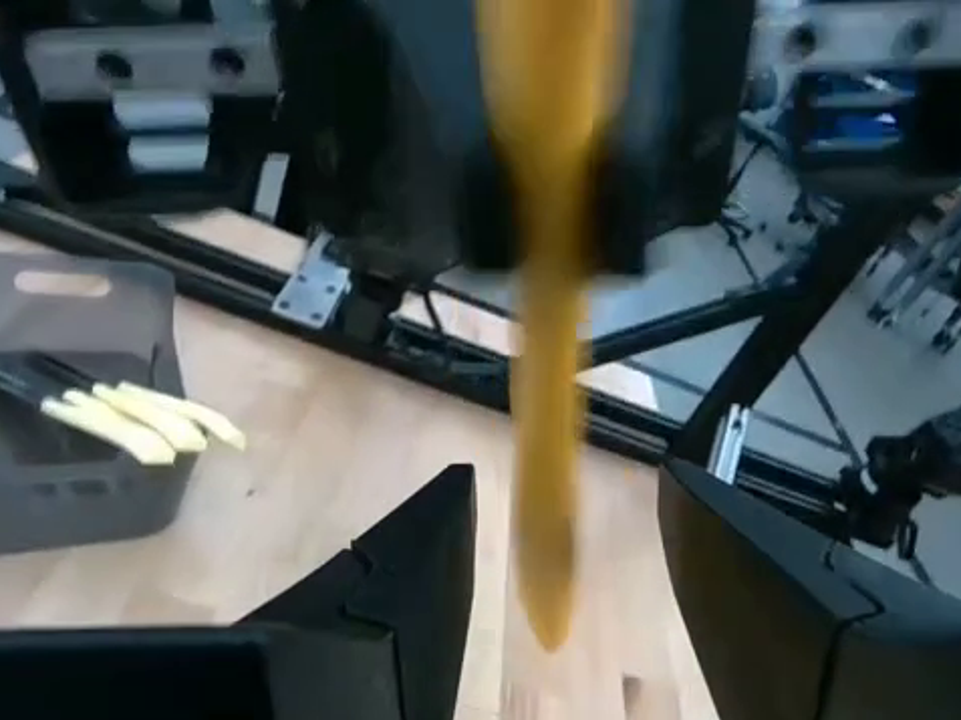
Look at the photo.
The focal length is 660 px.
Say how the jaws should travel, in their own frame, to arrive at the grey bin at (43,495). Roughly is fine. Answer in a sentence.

From the current fingertip position, the grey bin at (43,495) is reached by moving 250 millimetres to the left, 122 millimetres down and 199 millimetres forward.

